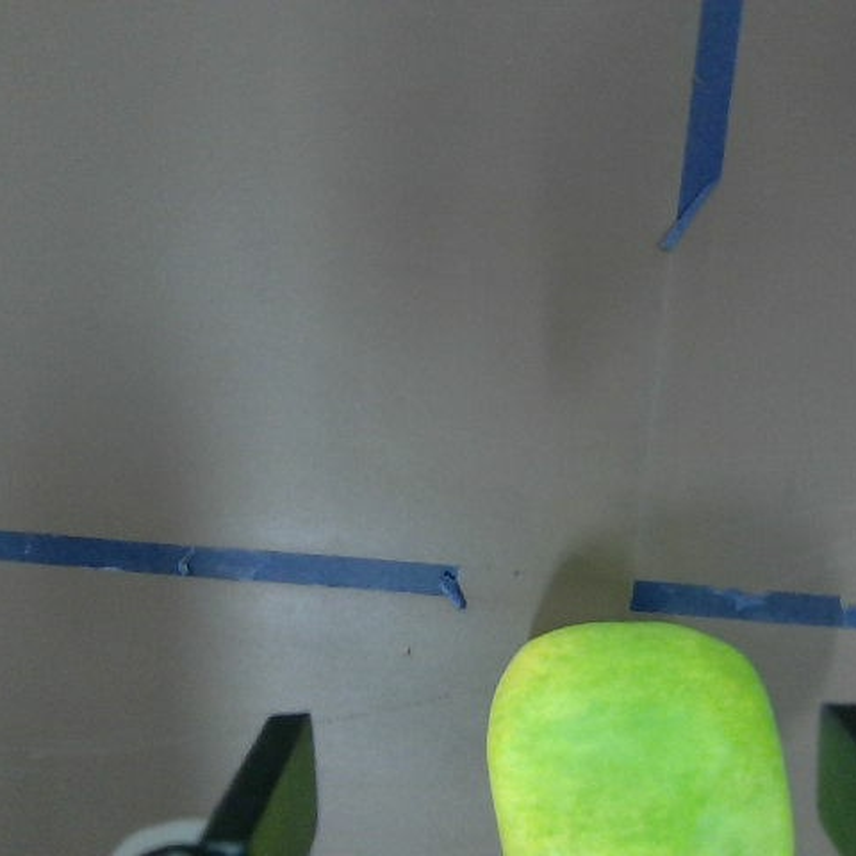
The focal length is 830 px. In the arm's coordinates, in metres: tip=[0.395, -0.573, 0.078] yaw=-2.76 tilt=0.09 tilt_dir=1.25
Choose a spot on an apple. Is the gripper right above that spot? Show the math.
Apple: at (635, 744)
Spot straight below the gripper: (557, 574)
Offset right in the image ≈ 0.018 m
Offset up in the image ≈ -0.023 m
Image right, in the arm's axes = (cos(yaw), sin(yaw)) = (cos(-2.76), sin(-2.76)) = (-0.928, -0.372)
Image up, in the arm's axes = (-sin(yaw), cos(yaw)) = (0.372, -0.928)
Move = offset right * image right + offset up * image up = 0.018 * (-0.928, -0.372) + (-0.023) * (0.372, -0.928) = (-0.025, 0.015) m
Target = tip + move = (0.395, -0.573) + (-0.025, 0.015) = (0.370, -0.558) m
Distance to move = sqrt((-0.025)^2 + 0.015^2) = 0.029 m
Lined up (within 0.02 m)? 0.029 >= 0.02, so no
